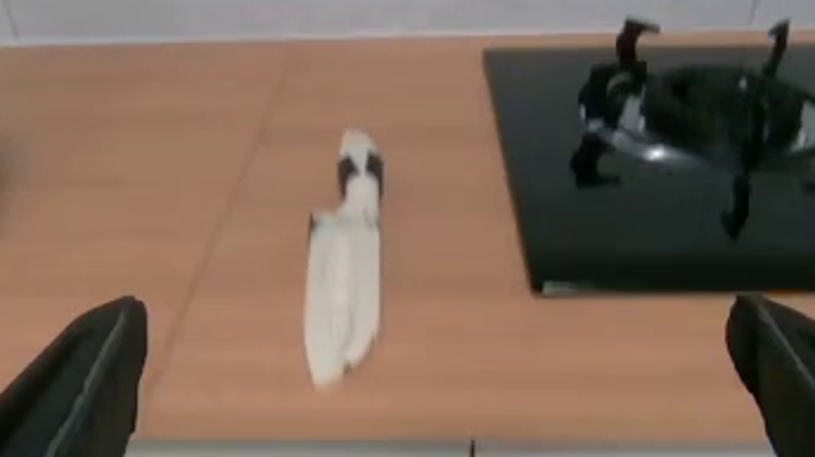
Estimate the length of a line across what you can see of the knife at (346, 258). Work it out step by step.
Physical span ~ 3.8 cm
Edge pixels: (310, 257), (381, 259)
Span in pixels = sqrt((381 - 310)**2 + (259 - 257)**2) = 71 px
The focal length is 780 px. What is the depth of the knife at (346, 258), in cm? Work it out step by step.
Distance from the camera = focal length * physical span / span in pixels = 780 * 3.8 / 71 = 41.7 cm
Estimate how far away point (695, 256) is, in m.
0.42
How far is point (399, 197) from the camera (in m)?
0.48
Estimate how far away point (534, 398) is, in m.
0.36
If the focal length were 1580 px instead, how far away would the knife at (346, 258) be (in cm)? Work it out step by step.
Distance from the camera = focal length * physical span / span in pixels = 1580 * 3.8 / 71 = 84.6 cm
